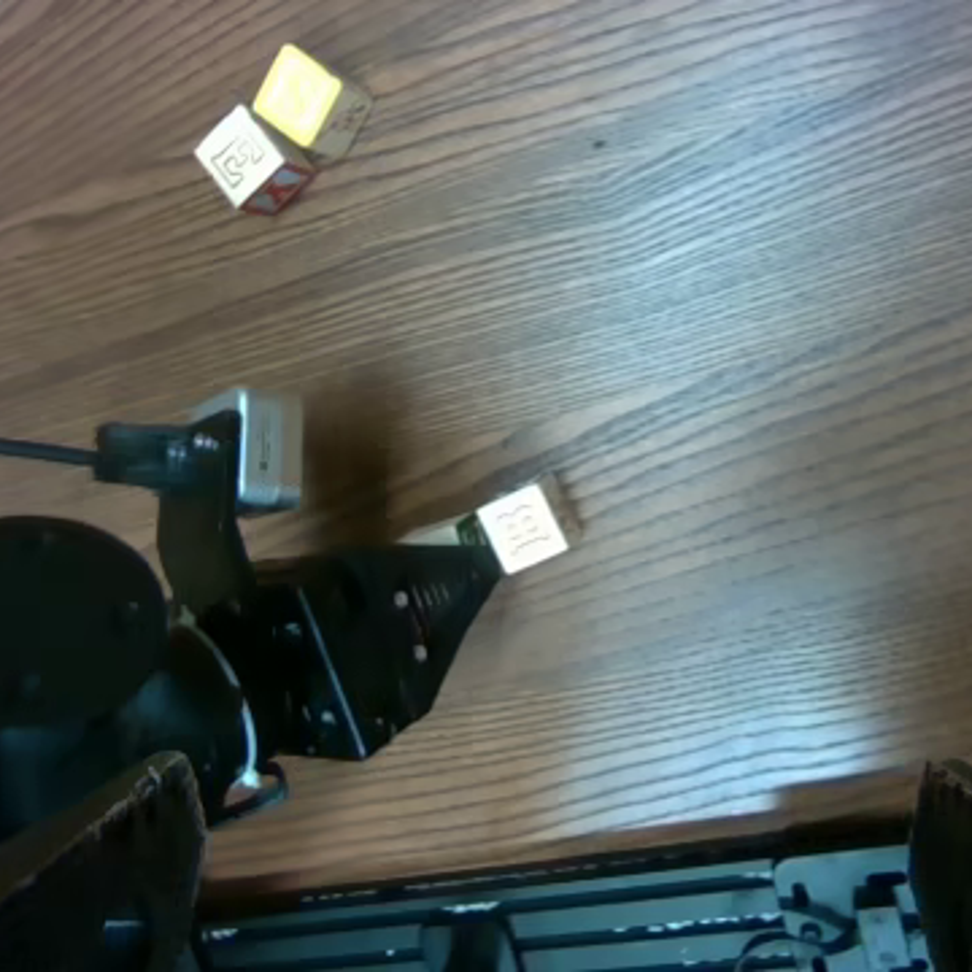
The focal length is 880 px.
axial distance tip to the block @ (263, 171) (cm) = 30
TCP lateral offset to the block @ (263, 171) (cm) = left: 12
